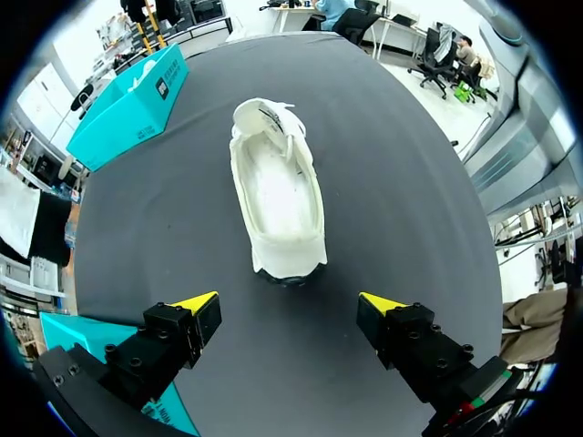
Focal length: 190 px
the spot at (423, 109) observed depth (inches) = 13.8
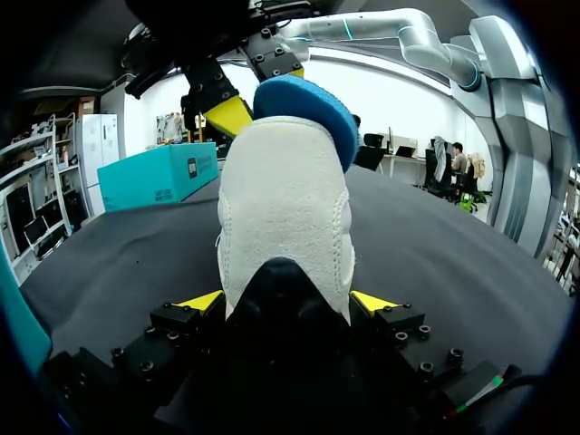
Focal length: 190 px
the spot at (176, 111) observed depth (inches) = 103.0
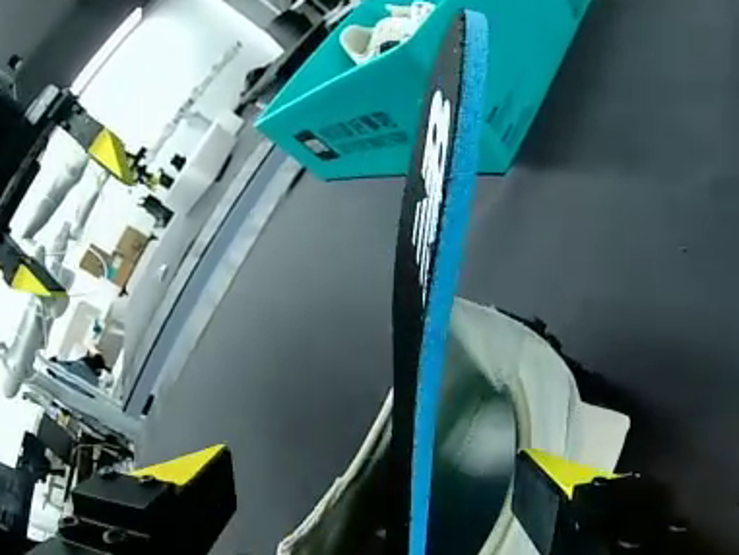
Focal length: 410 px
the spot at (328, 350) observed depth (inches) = 14.8
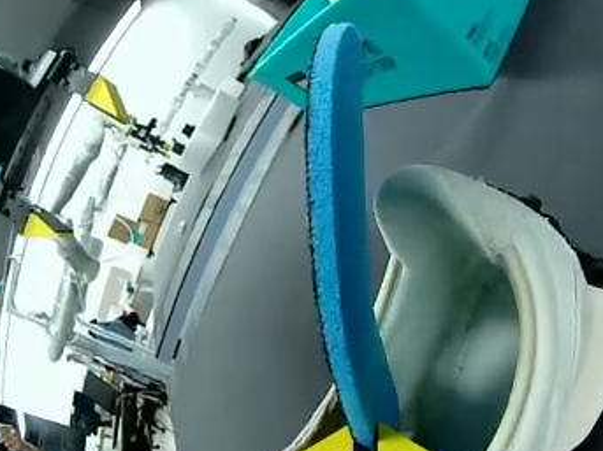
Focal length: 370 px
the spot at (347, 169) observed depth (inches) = 3.5
